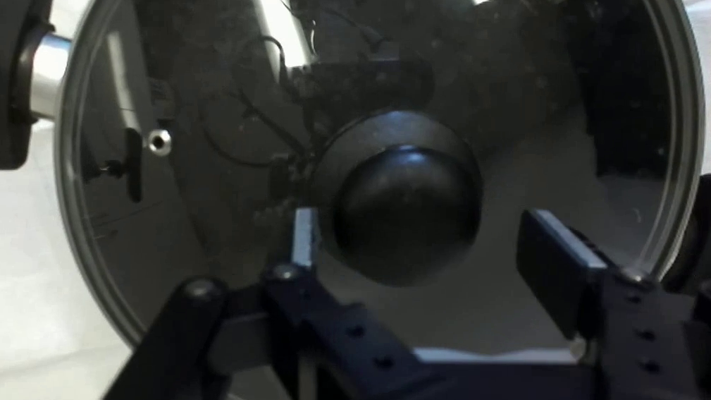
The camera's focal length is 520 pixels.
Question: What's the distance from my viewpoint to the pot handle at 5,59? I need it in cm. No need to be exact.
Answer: About 18 cm from the camera.

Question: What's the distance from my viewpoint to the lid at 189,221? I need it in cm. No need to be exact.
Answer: About 20 cm from the camera.

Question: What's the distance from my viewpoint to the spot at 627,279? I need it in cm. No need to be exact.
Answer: About 13 cm from the camera.

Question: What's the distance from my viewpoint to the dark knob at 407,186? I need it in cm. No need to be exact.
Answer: About 16 cm from the camera.

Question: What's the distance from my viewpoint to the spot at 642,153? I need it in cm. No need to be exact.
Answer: About 21 cm from the camera.

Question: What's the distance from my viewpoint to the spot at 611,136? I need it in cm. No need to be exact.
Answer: About 21 cm from the camera.

